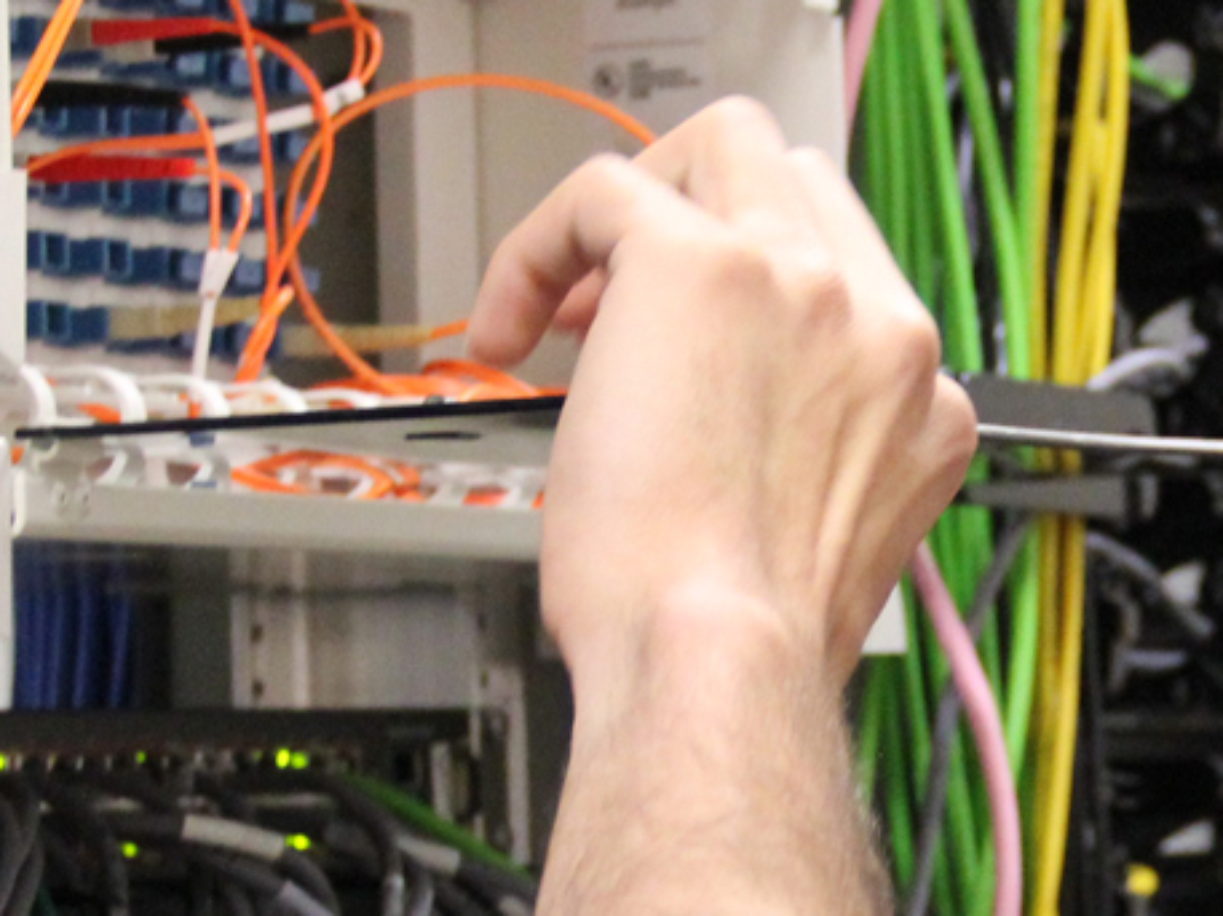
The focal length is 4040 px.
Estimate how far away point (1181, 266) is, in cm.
115.6
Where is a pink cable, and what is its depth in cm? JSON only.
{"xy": [1002, 836], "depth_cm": 98.8}
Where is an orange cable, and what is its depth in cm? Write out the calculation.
Location: (384, 103)
Endpoints: (306, 317), (523, 73)
Apparent size = √((523 − 306)² + (317 − 73)²) = 327 px
Physical size ≈ 7.4 cm
Distance from the camera = focal length × physical size ÷ apparent size = 4040 × 7.4 ÷ 327 = 91.4 cm
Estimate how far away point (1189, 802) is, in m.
1.205
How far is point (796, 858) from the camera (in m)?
0.752
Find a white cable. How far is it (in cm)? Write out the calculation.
Location: (210, 303)
Endpoints: (196, 384), (234, 245)
Apparent size = √((234 − 196)² + (384 − 245)²) = 144 px
Physical size ≈ 3.2 cm
Distance from the camera = focal length × physical size ÷ apparent size = 4040 × 3.2 ÷ 144 = 89.8 cm
